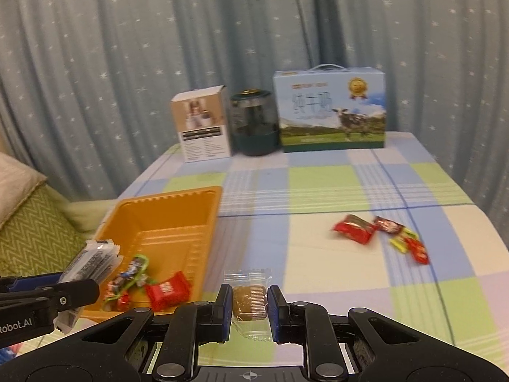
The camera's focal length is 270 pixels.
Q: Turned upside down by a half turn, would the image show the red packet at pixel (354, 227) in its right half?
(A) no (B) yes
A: (A) no
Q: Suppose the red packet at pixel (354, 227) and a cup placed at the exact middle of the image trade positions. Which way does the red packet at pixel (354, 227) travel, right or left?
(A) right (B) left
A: (B) left
